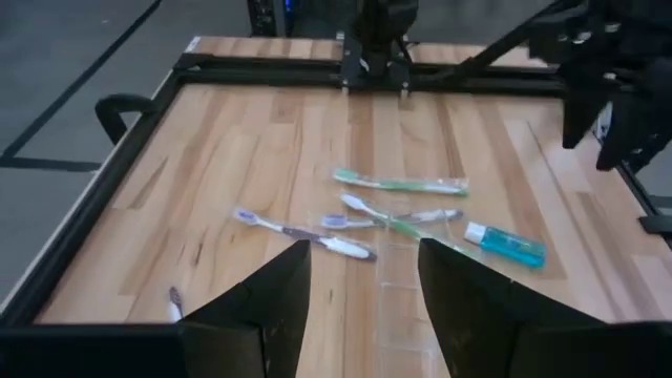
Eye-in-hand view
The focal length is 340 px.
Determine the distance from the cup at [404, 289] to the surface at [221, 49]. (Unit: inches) Estimated: 24.7 in.
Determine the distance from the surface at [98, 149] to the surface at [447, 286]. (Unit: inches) Estimated: 84.2 in.
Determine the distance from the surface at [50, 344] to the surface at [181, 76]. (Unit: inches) Estimated: 27.2 in.
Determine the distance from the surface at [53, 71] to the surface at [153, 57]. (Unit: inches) Estimated: 25.0 in.
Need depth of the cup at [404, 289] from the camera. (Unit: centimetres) Around 37.8 cm.
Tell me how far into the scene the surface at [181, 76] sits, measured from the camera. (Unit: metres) I'd say 0.630 m.
